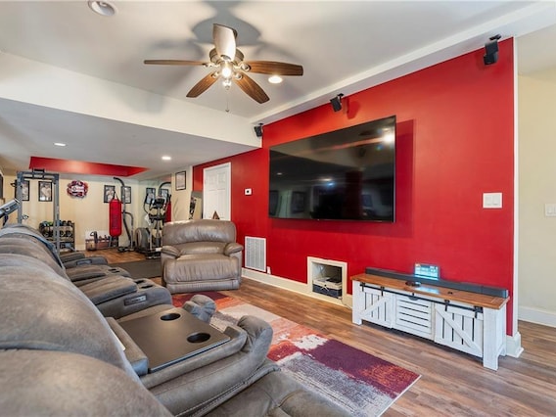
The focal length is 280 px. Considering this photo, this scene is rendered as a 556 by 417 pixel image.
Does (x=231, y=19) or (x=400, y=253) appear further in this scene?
(x=400, y=253)

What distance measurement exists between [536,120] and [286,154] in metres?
2.86

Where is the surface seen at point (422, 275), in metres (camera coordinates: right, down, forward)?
(1.45, 0.68, 2.86)

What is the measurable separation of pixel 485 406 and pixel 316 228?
2433mm

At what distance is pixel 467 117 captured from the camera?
2.67 meters

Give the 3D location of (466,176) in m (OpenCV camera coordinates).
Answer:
(1.75, -0.30, 2.67)

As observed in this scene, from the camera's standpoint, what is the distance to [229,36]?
2.09 meters

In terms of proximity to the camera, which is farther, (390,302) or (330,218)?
(330,218)

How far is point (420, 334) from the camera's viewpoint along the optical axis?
8.48 ft

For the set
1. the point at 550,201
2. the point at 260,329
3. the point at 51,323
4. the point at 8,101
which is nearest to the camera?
the point at 51,323

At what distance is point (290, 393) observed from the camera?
1.07 m

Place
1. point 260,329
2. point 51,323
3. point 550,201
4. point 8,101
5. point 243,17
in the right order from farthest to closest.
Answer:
point 550,201, point 8,101, point 243,17, point 260,329, point 51,323

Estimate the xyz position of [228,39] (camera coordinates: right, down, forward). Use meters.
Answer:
(-0.39, -1.30, 2.11)

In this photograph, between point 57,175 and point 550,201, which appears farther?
point 57,175

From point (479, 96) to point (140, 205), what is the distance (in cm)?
911

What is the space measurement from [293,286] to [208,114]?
2872 mm

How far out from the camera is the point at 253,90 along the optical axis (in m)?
2.76

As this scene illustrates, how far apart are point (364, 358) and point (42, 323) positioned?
7.76 feet

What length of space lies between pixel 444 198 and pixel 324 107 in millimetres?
1931

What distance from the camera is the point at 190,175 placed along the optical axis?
259 inches

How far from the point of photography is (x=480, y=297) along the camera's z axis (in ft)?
7.85

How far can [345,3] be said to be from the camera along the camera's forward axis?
2095mm

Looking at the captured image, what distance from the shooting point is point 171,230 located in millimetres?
4488
